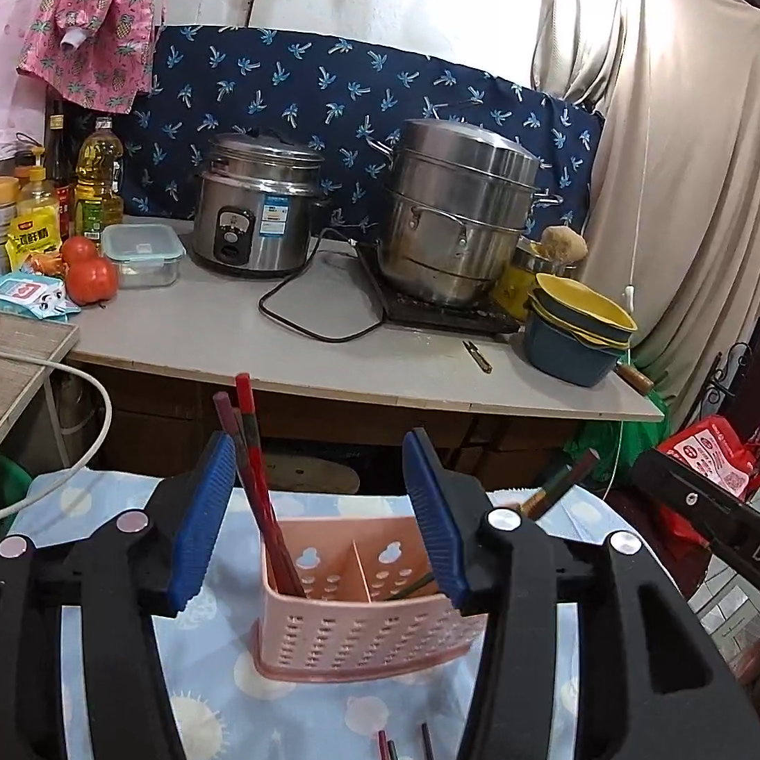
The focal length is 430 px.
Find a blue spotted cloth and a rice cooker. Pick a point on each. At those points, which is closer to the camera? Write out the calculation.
Blue spotted cloth: pixel (325, 93), depth ≈ 89.7 cm
Rice cooker: pixel (260, 184), depth ≈ 73.0 cm
Depths: 73.0 < 89.7
Closer: rice cooker
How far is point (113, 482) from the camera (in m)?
0.381
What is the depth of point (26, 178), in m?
0.609
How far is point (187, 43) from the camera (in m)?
0.821
